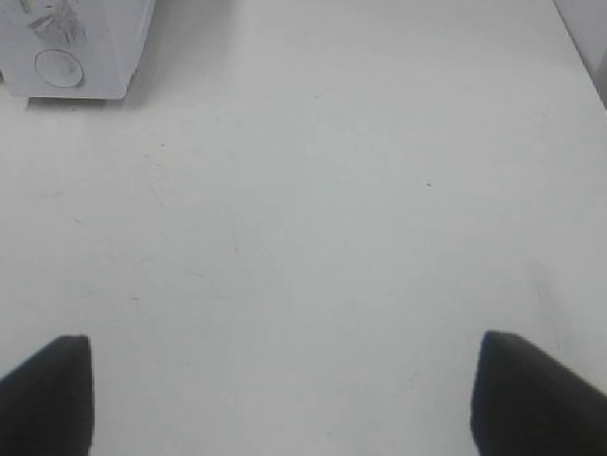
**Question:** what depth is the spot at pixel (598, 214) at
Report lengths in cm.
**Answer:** 47.4 cm.

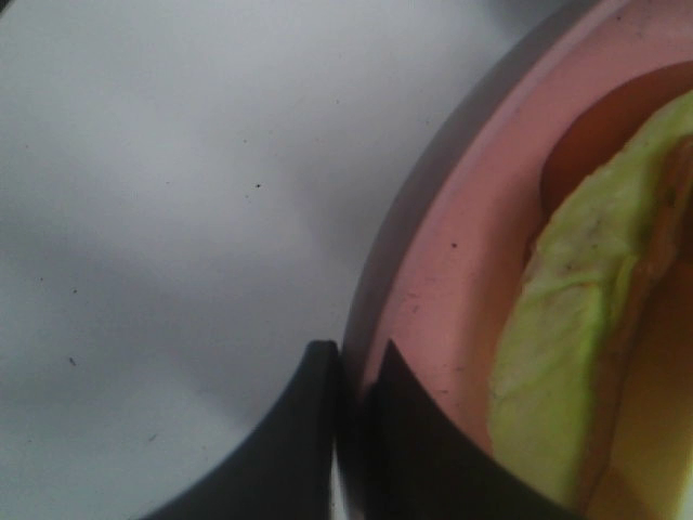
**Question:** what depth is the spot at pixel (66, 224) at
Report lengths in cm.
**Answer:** 20.0 cm.

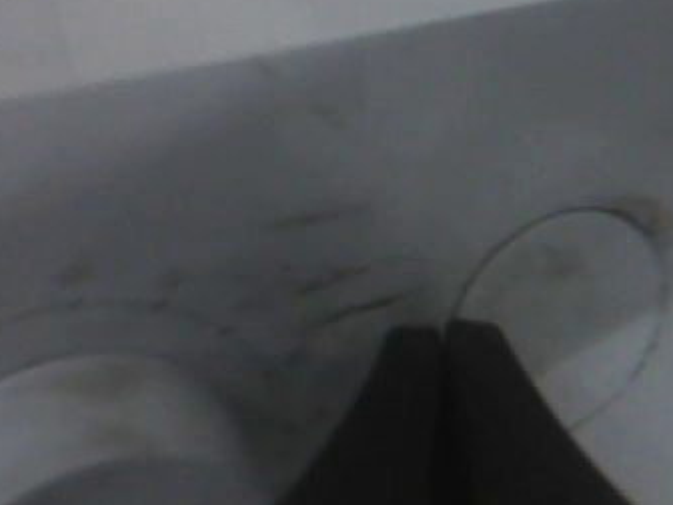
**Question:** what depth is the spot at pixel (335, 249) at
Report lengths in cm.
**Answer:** 12.1 cm.

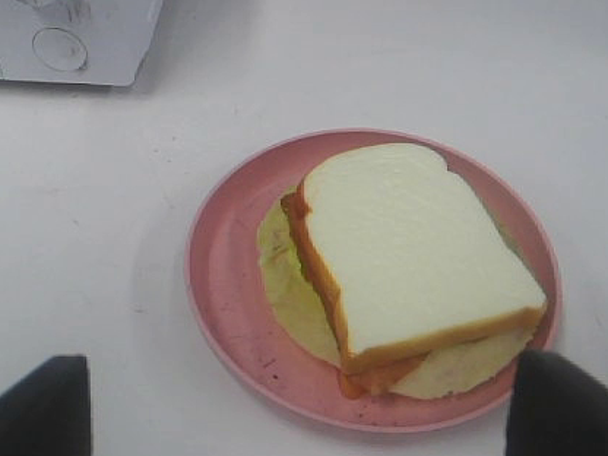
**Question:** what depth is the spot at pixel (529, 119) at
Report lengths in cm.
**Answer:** 53.5 cm.

